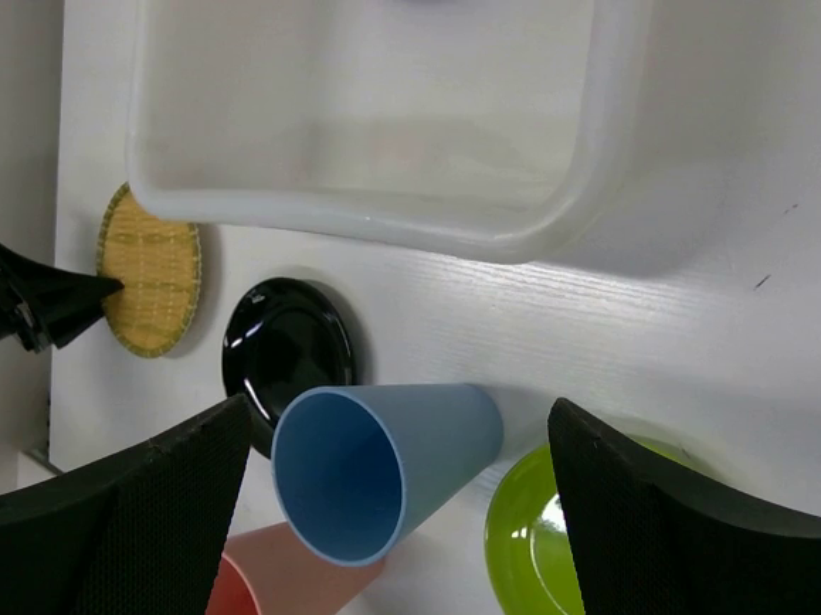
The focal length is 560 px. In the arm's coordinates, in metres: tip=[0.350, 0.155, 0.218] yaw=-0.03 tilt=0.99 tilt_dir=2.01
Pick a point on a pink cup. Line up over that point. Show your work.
Pink cup: at (274, 594)
Spot straight below the gripper: (615, 361)
Error right in the image ≈ -0.158 m
Error up in the image ≈ -0.134 m
Image right, in the arm's axes = (cos(yaw), sin(yaw)) = (cos(-0.03), sin(-0.03)) = (1.000, -0.030)
Image up, in the arm's axes = (-sin(yaw), cos(yaw)) = (0.030, 1.000)
Move = error right × image right + error up × image up = -0.158 × (1.000, -0.030) + (-0.134) × (0.030, 1.000) = (-0.162, -0.129) m
Goal = tip + move = (0.350, 0.155) + (-0.162, -0.129) = (0.188, 0.026) m
Length of the move = √((-0.162)² + (-0.129)²) = 0.207 m
Lined up before moving (within 0.02 m)? 0.207 ≥ 0.02, so no
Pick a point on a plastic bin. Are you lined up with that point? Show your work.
Plastic bin: at (447, 126)
Spot straight below the gripper: (615, 361)
Error right in the image ≈ -0.108 m
Error up in the image ≈ 0.150 m
Image right, in the arm's axes = (cos(yaw), sin(yaw)) = (cos(-0.03), sin(-0.03)) = (1.000, -0.030)
Image up, in the arm's axes = (-sin(yaw), cos(yaw)) = (0.030, 1.000)
Move = error right × image right + error up × image up = -0.108 × (1.000, -0.030) + 0.150 × (0.030, 1.000) = (-0.103, 0.153) m
Goal = tip + move = (0.350, 0.155) + (-0.103, 0.153) = (0.247, 0.308) m
Length of the move = √((-0.103)² + 0.153²) = 0.184 m
Lined up (within 0.02 m)? 0.184 ≥ 0.02, so no
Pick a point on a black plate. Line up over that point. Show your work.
Black plate: at (287, 346)
Spot straight below the gripper: (615, 361)
Error right in the image ≈ -0.255 m
Error up in the image ≈ 0.001 m
Image right, in the arm's axes = (cos(yaw), sin(yaw)) = (cos(-0.03), sin(-0.03)) = (1.000, -0.030)
Image up, in the arm's axes = (-sin(yaw), cos(yaw)) = (0.030, 1.000)
Move = error right × image right + error up × image up = -0.255 × (1.000, -0.030) + 0.001 × (0.030, 1.000) = (-0.255, 0.009) m
Goal = tip + move = (0.350, 0.155) + (-0.255, 0.009) = (0.095, 0.164) m
Length of the move = √((-0.255)² + 0.009²) = 0.255 m
Lined up before moving (within 0.02 m)? 0.255 ≥ 0.02, so no
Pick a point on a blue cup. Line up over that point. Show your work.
Blue cup: at (369, 459)
Spot straight below the gripper: (615, 361)
Error right in the image ≈ -0.129 m
Error up in the image ≈ -0.062 m
Image right, in the arm's axes = (cos(yaw), sin(yaw)) = (cos(-0.03), sin(-0.03)) = (1.000, -0.030)
Image up, in the arm's axes = (-sin(yaw), cos(yaw)) = (0.030, 1.000)
Move = error right × image right + error up × image up = -0.129 × (1.000, -0.030) + (-0.062) × (0.030, 1.000) = (-0.131, -0.058) m
Goal = tip + move = (0.350, 0.155) + (-0.131, -0.058) = (0.219, 0.097) m
Length of the move = √((-0.131)² + (-0.058)²) = 0.143 m
Lined up before moving (within 0.02 m)? 0.143 ≥ 0.02, so no
